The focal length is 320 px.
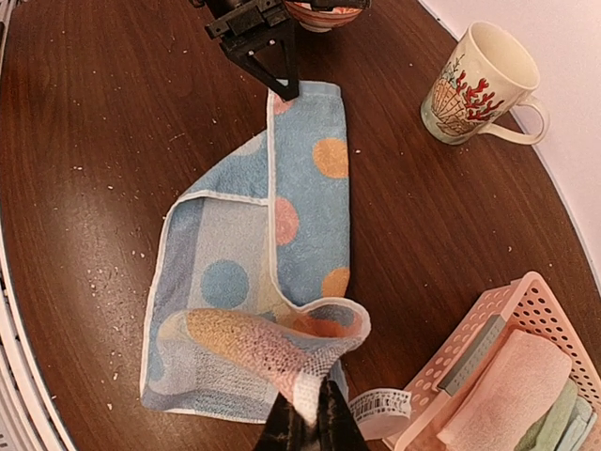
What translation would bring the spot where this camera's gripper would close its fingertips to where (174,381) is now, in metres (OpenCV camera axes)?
(-0.117, 0.084, 0.150)

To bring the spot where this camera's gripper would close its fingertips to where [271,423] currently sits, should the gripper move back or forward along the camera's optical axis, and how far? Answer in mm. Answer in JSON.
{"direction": "back", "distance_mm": 25}

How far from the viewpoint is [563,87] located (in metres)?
0.325

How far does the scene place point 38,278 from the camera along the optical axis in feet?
0.813

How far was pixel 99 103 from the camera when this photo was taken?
1.014 feet

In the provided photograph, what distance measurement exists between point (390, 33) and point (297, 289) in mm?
390

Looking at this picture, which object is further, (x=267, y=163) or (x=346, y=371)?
(x=267, y=163)

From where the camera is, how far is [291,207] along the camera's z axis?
11.98 inches

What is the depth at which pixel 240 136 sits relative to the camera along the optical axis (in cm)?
32.2

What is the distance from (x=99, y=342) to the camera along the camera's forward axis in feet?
0.803

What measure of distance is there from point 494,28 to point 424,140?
0.160 m

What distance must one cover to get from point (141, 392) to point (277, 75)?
14.37 inches

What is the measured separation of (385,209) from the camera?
1.062 feet

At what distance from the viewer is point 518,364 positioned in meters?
0.255

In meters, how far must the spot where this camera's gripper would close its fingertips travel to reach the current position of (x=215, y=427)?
0.217

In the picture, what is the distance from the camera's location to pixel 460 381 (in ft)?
0.668

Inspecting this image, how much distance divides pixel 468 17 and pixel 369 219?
16.27 inches

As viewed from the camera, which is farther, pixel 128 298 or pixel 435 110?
pixel 435 110

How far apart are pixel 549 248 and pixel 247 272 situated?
39.6cm

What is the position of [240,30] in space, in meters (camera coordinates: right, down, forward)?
(-0.053, -0.158, 0.225)

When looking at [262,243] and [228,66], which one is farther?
[228,66]

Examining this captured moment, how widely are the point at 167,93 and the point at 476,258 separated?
15.83 inches

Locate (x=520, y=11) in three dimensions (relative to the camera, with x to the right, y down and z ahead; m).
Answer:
(0.320, -0.315, 0.323)

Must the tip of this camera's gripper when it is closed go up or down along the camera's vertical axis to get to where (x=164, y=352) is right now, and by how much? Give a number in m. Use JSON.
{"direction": "down", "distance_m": 0.059}

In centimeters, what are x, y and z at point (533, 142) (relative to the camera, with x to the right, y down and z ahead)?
(24.8, -8.8, 27.6)
